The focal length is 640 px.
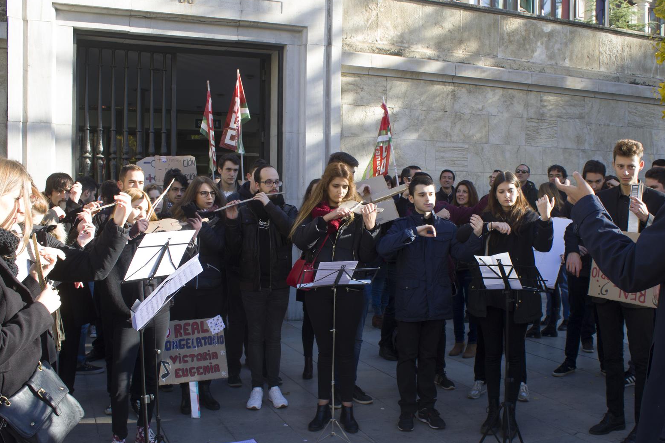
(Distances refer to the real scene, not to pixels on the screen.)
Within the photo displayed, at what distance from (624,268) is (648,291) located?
8.69 feet

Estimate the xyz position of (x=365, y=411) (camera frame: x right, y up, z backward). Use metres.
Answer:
(0.28, -1.63, -5.48)

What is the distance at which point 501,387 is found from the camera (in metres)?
6.10

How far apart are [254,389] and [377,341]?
2.69 metres

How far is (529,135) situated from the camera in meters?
10.5

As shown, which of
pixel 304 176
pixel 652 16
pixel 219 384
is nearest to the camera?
pixel 219 384

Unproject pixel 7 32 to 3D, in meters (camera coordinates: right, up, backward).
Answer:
(-3.83, 2.23, -7.67)

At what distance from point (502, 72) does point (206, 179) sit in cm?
594

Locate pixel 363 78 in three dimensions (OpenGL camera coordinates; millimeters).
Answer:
(449, 2069, -9310)

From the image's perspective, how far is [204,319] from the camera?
5.52m

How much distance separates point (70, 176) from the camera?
7081 mm

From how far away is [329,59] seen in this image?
8.98 m

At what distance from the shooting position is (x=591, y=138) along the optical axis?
10.9m

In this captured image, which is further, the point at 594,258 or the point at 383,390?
the point at 383,390

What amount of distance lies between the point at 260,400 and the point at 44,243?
229 centimetres

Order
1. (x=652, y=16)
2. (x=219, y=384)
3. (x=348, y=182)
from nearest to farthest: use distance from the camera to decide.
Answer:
1. (x=348, y=182)
2. (x=219, y=384)
3. (x=652, y=16)

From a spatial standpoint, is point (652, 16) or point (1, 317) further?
point (652, 16)

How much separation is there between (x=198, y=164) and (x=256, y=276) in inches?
388

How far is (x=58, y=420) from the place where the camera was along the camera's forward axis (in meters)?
2.56

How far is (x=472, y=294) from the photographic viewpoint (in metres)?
5.23

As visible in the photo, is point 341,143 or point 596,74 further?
point 596,74

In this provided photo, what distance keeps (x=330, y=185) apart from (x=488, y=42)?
6.07m

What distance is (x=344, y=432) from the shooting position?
4876mm
